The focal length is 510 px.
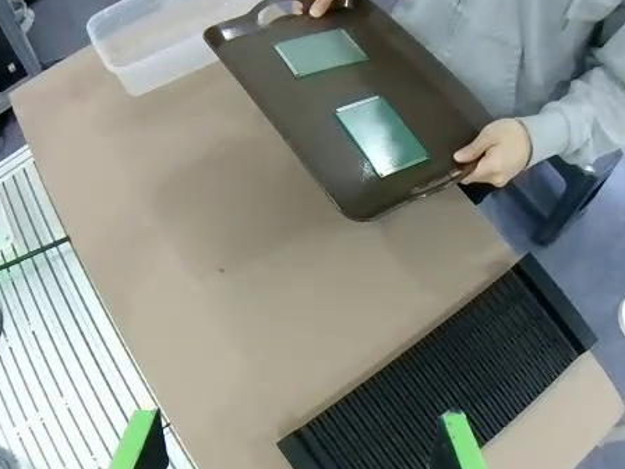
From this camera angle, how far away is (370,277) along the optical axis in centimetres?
75.7

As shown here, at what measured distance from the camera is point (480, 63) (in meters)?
0.69

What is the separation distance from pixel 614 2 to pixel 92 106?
35.32 inches

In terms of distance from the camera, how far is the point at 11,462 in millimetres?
722

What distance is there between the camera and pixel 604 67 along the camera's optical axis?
0.60 metres

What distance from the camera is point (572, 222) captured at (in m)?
1.78

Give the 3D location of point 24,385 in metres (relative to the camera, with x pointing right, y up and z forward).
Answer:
(-0.537, -0.271, 0.792)

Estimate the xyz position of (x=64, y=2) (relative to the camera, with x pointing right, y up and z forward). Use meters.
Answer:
(-1.313, 1.298, 2.287)

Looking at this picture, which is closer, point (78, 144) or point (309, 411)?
point (309, 411)

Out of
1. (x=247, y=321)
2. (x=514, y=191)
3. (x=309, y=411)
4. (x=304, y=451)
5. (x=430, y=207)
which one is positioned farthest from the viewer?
(x=514, y=191)

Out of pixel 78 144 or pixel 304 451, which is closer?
pixel 304 451

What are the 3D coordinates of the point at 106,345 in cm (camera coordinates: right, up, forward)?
(-37.0, -19.4, 83.1)

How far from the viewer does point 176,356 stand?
2.286 feet

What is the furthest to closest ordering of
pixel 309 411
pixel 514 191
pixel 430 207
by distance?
1. pixel 514 191
2. pixel 430 207
3. pixel 309 411

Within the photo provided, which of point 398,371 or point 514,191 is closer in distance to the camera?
point 398,371

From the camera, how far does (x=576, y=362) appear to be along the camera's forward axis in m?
0.69

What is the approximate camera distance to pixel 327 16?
0.77 meters

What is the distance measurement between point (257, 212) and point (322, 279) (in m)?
0.15

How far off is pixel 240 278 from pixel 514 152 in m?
0.43

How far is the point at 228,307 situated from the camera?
73.1 cm

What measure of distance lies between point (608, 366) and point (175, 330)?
5.154 feet

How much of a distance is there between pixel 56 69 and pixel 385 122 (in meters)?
0.73

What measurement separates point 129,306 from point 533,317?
62.6cm
